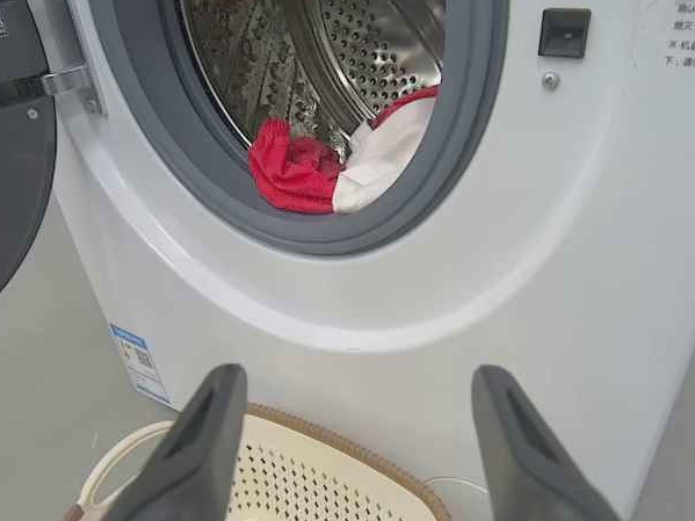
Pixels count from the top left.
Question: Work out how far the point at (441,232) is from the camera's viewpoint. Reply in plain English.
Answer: The point at (441,232) appears at a camera distance of 15.7 in.

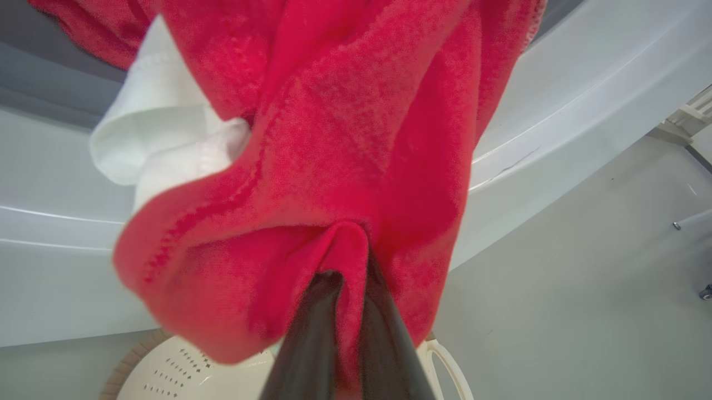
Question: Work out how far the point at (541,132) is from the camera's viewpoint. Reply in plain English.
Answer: The point at (541,132) appears at a camera distance of 6.8 in.

